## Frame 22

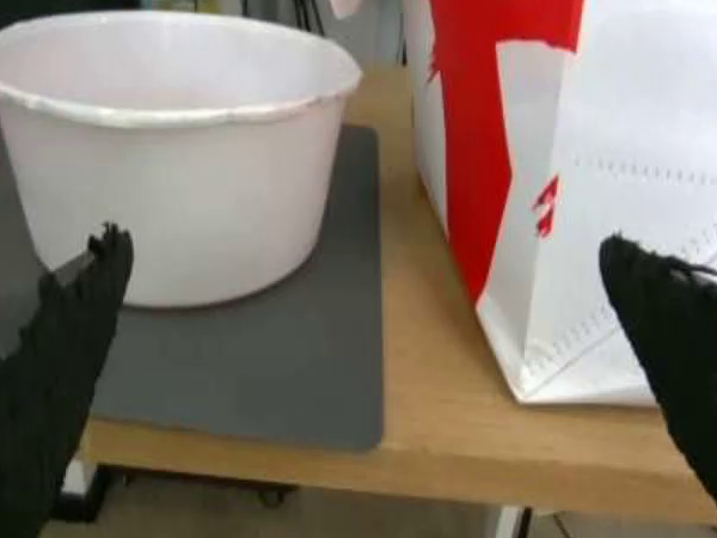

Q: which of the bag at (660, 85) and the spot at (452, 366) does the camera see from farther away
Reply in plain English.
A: Of the bag at (660, 85) and the spot at (452, 366), the one with the larger depth is the spot at (452, 366).
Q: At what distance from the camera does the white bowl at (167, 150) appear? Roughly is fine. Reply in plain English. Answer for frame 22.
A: The distance from the camera to the white bowl at (167, 150) is 27 centimetres.
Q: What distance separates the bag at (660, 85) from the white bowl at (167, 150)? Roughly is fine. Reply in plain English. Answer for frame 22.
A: Between the bag at (660, 85) and the white bowl at (167, 150), the distance is 22 centimetres.
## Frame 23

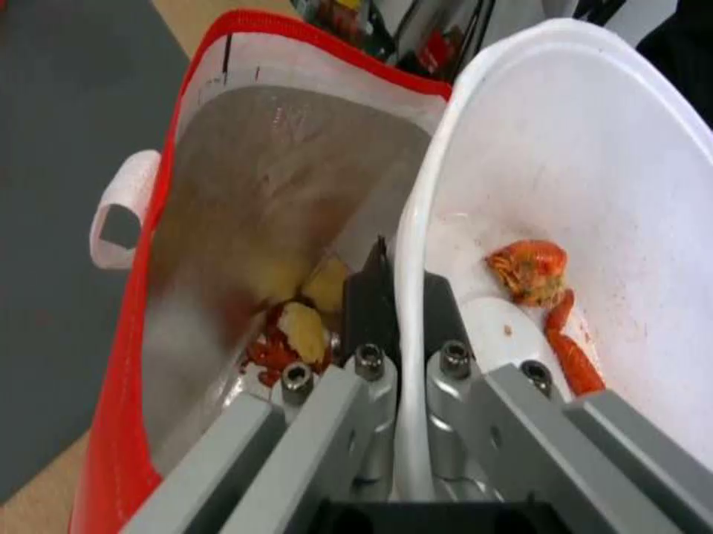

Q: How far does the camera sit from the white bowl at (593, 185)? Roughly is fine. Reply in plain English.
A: The white bowl at (593, 185) appears at a camera distance of 20 centimetres.
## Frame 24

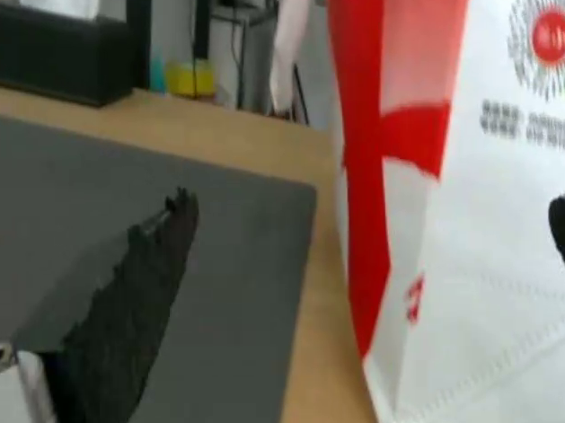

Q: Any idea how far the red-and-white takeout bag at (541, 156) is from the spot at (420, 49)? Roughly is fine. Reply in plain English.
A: Going straight from the red-and-white takeout bag at (541, 156) to the spot at (420, 49) covers 8 centimetres.
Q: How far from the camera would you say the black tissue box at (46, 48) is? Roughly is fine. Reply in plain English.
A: The z-distance from the camera to the black tissue box at (46, 48) is 71 centimetres.
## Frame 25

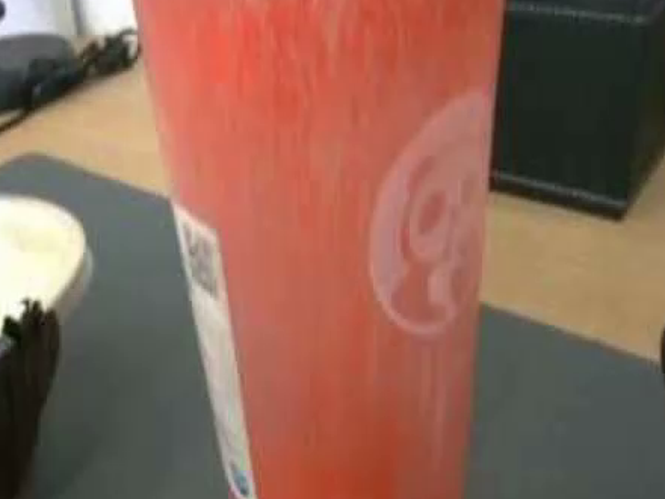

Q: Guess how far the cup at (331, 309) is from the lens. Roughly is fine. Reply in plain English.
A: The z-distance from the camera to the cup at (331, 309) is 14 centimetres.
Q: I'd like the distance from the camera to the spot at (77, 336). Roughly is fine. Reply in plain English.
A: The scene depth at the spot at (77, 336) is 37 centimetres.
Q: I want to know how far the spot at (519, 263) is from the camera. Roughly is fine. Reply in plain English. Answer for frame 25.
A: The spot at (519, 263) lies at roughly 40 centimetres from the camera.
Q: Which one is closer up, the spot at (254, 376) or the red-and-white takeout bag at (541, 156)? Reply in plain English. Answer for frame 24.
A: Of the spot at (254, 376) and the red-and-white takeout bag at (541, 156), the lower depth value goes to the red-and-white takeout bag at (541, 156).
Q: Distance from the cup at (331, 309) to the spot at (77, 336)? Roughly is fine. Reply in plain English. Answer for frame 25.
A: Measured point to point, the spot at (77, 336) and the cup at (331, 309) are 27 centimetres apart.
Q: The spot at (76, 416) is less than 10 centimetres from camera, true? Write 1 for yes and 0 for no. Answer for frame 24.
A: 1
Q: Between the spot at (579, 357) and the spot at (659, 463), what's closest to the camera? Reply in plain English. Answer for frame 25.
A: Of the spot at (579, 357) and the spot at (659, 463), nearest the camera position is the spot at (659, 463).
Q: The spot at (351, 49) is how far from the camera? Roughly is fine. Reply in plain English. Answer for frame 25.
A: The z-distance from the camera to the spot at (351, 49) is 12 centimetres.
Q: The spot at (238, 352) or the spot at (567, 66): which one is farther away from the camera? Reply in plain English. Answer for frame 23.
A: Looking at the spot at (238, 352) and the spot at (567, 66), the one further back is the spot at (238, 352).
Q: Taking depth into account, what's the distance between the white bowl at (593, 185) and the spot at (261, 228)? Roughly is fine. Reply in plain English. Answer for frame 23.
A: The straight-line distance between the white bowl at (593, 185) and the spot at (261, 228) is 23 centimetres.
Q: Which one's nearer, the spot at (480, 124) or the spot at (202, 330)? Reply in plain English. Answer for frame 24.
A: Measured from the camera, the closer of the spot at (480, 124) and the spot at (202, 330) is the spot at (480, 124).
